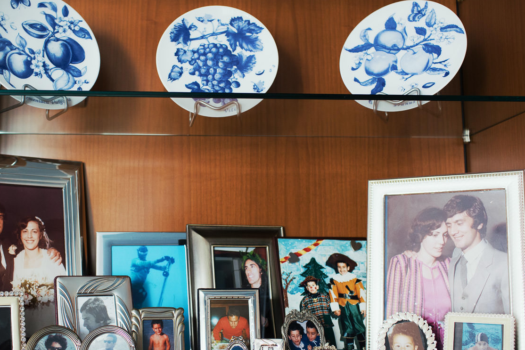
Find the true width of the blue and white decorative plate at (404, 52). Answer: 0.21 m
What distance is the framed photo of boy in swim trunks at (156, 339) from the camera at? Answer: 1.21 m
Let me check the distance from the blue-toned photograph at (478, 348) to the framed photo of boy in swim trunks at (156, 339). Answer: 0.44 m
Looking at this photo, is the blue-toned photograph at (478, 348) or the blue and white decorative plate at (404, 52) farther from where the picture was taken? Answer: the blue and white decorative plate
